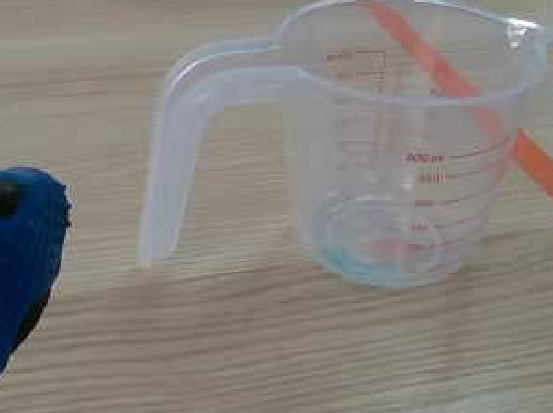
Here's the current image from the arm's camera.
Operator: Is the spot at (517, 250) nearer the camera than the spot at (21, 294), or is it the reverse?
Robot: spot at (21, 294)
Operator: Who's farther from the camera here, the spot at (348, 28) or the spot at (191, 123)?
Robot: spot at (348, 28)
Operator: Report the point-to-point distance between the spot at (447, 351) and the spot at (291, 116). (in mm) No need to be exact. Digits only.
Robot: 94
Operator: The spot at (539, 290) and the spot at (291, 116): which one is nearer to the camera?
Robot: spot at (291, 116)
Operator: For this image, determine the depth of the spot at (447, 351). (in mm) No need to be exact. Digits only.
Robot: 241
